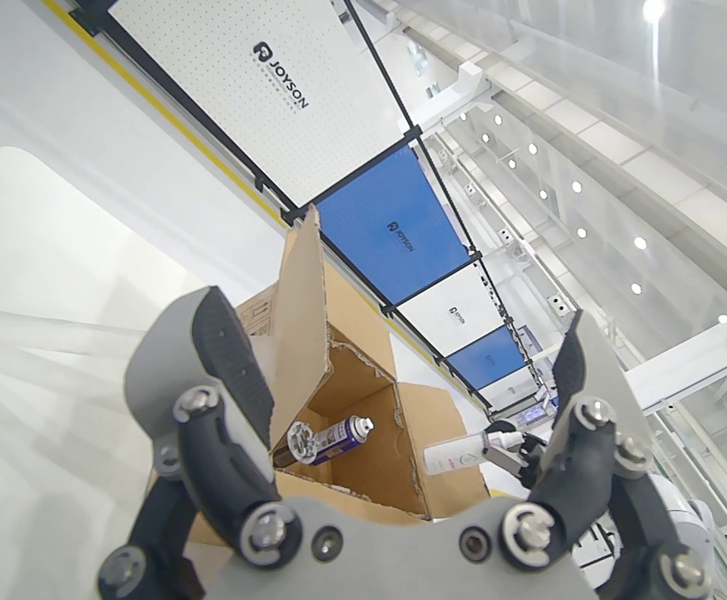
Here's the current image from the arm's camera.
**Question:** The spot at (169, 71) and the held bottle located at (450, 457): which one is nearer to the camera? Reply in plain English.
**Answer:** The held bottle located at (450, 457) is closer.

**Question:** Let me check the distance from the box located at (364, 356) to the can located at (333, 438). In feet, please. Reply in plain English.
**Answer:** Just about 0.4 ft.

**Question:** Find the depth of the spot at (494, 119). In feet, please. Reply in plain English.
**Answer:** 23.4 ft, roughly.

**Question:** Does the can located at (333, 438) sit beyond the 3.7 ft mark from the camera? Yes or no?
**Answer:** No.

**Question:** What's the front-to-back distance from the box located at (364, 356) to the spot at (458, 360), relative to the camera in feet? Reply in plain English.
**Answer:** by 13.3 ft

